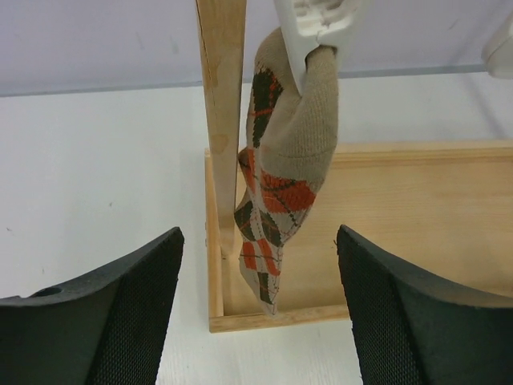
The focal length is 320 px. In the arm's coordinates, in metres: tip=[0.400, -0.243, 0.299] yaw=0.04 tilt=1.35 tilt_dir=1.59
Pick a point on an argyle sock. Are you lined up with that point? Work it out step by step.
Argyle sock: pixel (291, 127)
Spot straight below the gripper: (235, 307)
Error right in the image ≈ 0.005 m
Error up in the image ≈ 0.014 m
Image right, in the arm's axes = (cos(yaw), sin(yaw)) = (cos(0.04), sin(0.04)) = (0.999, 0.040)
Image up, in the arm's axes = (-sin(yaw), cos(yaw)) = (-0.040, 0.999)
Move = error right · image right + error up · image up = 0.005 · (0.999, 0.040) + 0.014 · (-0.040, 0.999) = (0.004, 0.014) m
Target = tip + move = (0.400, -0.243) + (0.004, 0.014) = (0.404, -0.229) m
Distance to move = √(0.004² + 0.014²) = 0.015 m
Lined up (within 0.02 m)? 0.015 < 0.02, so yes
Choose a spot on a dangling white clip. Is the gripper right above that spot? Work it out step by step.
Dangling white clip: pixel (313, 23)
Spot straight below the gripper: (235, 307)
Error right in the image ≈ 0.005 m
Error up in the image ≈ 0.025 m
Image right, in the arm's axes = (cos(yaw), sin(yaw)) = (cos(0.04), sin(0.04)) = (0.999, 0.040)
Image up, in the arm's axes = (-sin(yaw), cos(yaw)) = (-0.040, 0.999)
Move = error right · image right + error up · image up = 0.005 · (0.999, 0.040) + 0.025 · (-0.040, 0.999) = (0.004, 0.025) m
Target = tip + move = (0.400, -0.243) + (0.004, 0.025) = (0.404, -0.218) m
Distance to move = √(0.004² + 0.025²) = 0.025 m
Lined up (within 0.02 m)? 0.025 ≥ 0.02, so no
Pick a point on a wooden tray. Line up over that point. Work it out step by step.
Wooden tray: pixel (434, 202)
Spot straight below the gripper: (235, 307)
Error right in the image ≈ 0.306 m
Error up in the image ≈ 0.159 m
Image right, in the arm's axes = (cos(yaw), sin(yaw)) = (cos(0.04), sin(0.04)) = (0.999, 0.040)
Image up, in the arm's axes = (-sin(yaw), cos(yaw)) = (-0.040, 0.999)
Move = error right · image right + error up · image up = 0.306 · (0.999, 0.040) + 0.159 · (-0.040, 0.999) = (0.299, 0.171) m
Target = tip + move = (0.400, -0.243) + (0.299, 0.171) = (0.699, -0.072) m
Distance to move = √(0.299² + 0.171²) = 0.344 m
Lined up to begin with (within 0.02 m)? 0.344 ≥ 0.02, so no
